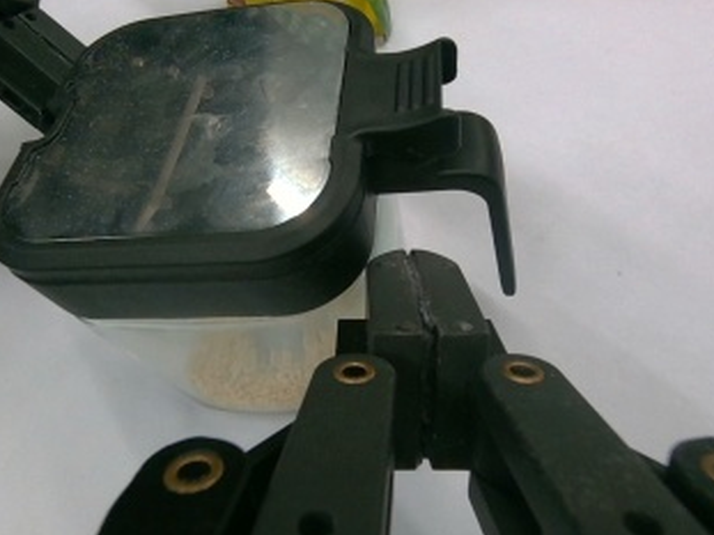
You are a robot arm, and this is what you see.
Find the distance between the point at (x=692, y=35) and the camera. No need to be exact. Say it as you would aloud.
Twenty-one centimetres.
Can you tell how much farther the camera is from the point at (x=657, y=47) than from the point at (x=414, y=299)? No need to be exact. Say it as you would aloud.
Thirteen centimetres.
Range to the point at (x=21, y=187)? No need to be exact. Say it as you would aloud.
Eleven centimetres.
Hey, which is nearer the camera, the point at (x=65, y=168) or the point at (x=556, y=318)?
The point at (x=65, y=168).
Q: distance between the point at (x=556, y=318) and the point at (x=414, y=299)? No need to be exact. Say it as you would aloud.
Nine centimetres.
